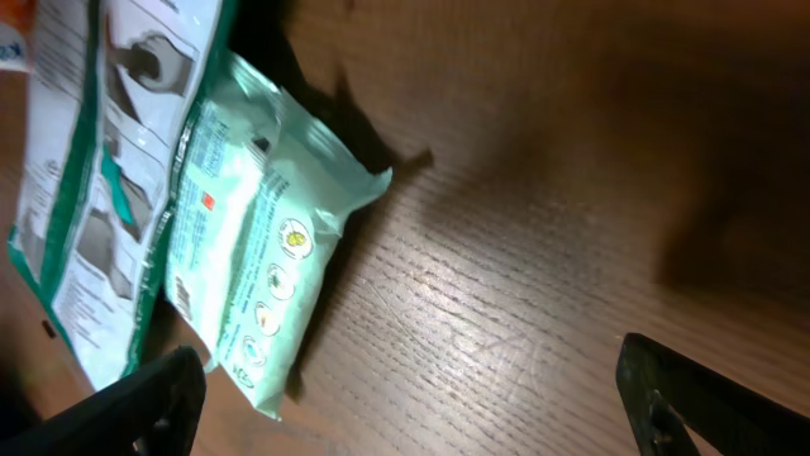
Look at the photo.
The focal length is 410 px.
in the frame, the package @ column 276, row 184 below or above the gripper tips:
above
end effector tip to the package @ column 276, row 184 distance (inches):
3
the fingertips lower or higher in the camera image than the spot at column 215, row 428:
higher
